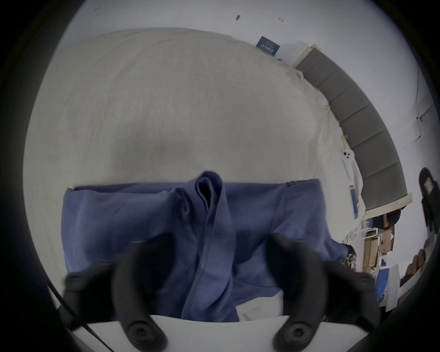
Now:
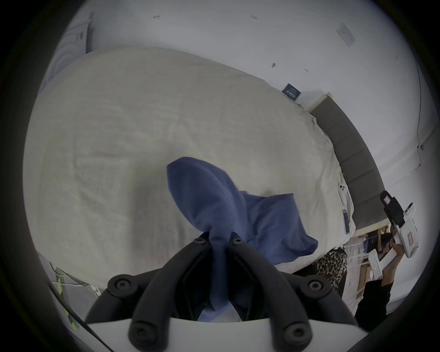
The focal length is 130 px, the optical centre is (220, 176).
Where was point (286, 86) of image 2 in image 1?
[260, 39]
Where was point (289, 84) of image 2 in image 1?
[263, 37]
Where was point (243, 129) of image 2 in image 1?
[156, 76]
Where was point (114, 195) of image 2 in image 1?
out of view
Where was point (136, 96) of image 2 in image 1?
out of view
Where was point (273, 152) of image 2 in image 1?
[214, 98]
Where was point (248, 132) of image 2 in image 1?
[166, 78]
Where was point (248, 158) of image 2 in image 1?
[147, 116]
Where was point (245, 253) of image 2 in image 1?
on the gripper
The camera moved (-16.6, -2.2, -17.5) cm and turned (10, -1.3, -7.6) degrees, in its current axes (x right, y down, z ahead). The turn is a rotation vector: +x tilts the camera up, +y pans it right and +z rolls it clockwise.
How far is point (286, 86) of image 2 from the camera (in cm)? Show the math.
In image 1: (260, 39)
Lens distortion: too large to triangulate
Depth ≈ 87.7 cm
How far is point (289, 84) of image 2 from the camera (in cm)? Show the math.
In image 1: (263, 37)
Lens distortion: too large to triangulate
Depth ≈ 86.0 cm
